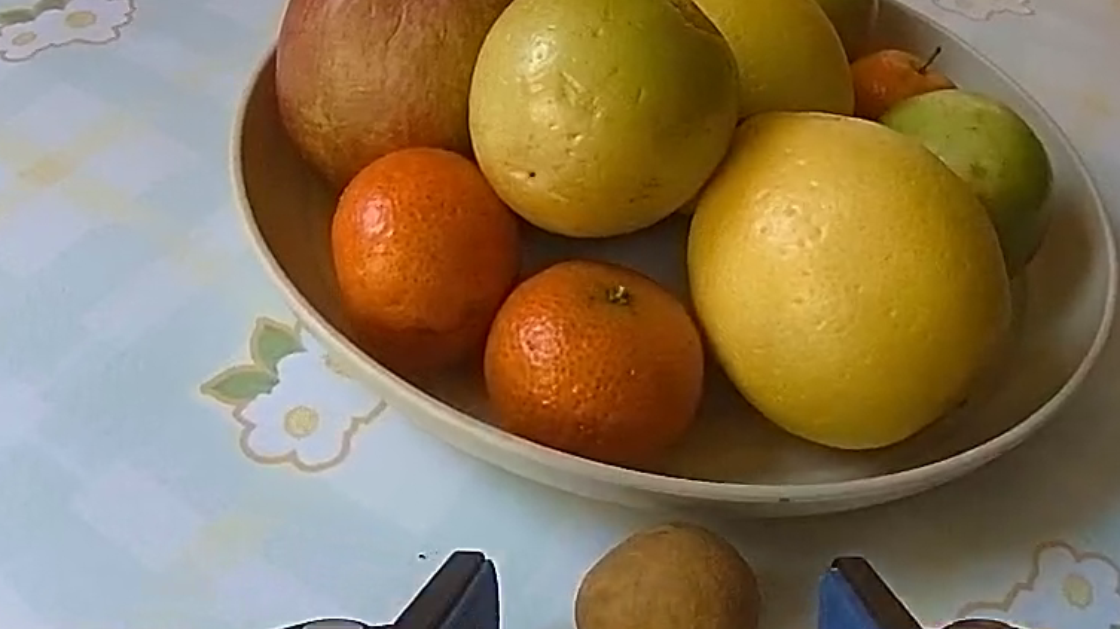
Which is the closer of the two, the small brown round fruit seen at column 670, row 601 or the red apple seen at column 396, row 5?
the small brown round fruit
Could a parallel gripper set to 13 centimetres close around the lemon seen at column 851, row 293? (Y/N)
Y
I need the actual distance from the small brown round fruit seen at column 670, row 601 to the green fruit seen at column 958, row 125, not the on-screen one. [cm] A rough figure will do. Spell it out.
twelve centimetres
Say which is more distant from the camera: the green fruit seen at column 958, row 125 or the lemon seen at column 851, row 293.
the green fruit
